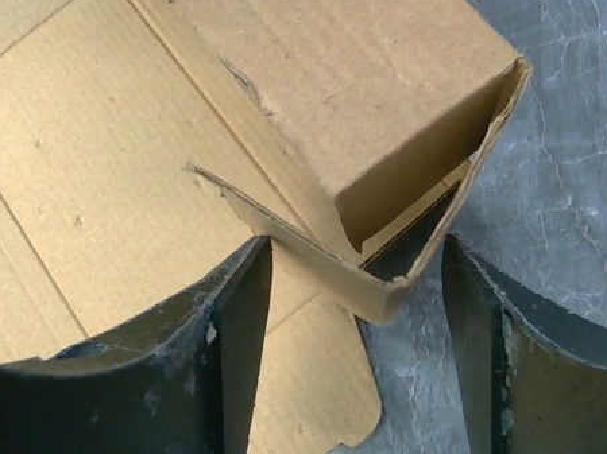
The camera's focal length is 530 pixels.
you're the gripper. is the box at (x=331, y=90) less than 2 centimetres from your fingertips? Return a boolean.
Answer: false
